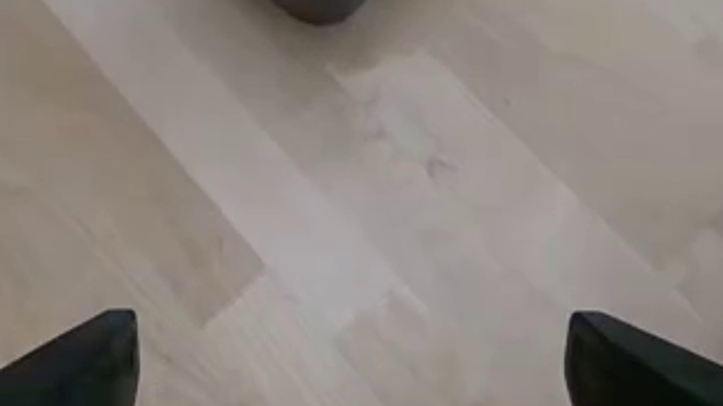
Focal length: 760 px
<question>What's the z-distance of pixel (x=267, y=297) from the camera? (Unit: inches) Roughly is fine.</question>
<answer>15 in, roughly.</answer>
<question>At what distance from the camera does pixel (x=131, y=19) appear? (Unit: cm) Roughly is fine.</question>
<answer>It's 44 cm away.</answer>
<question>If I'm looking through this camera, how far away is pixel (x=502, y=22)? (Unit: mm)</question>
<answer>It's about 418 mm away.</answer>
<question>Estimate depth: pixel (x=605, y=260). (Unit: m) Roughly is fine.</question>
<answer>It's about 0.38 m away.</answer>
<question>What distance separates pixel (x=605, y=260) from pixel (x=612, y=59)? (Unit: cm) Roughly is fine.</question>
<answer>roughly 11 cm</answer>
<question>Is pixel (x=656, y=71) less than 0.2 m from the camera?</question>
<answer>No</answer>
